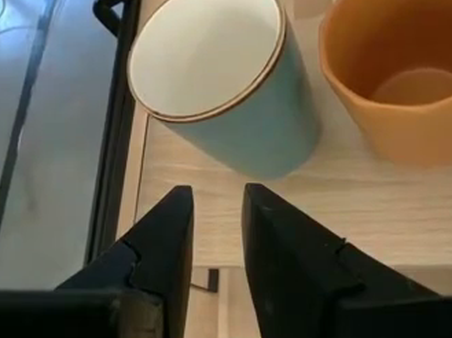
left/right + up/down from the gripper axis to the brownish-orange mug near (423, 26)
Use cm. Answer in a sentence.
The in-plane displacement from the gripper axis to the brownish-orange mug near (423, 26) amounts to 13.0 cm to the right and 2.3 cm up.

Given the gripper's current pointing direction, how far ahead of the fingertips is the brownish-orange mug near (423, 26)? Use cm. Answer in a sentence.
Along the gripper's pointing direction, the brownish-orange mug near (423, 26) lies ahead of the fingertips by 16.3 cm.

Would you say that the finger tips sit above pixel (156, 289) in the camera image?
Yes.

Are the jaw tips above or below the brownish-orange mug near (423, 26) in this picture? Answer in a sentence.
The jaw tips appear below the brownish-orange mug near (423, 26) in the picture.

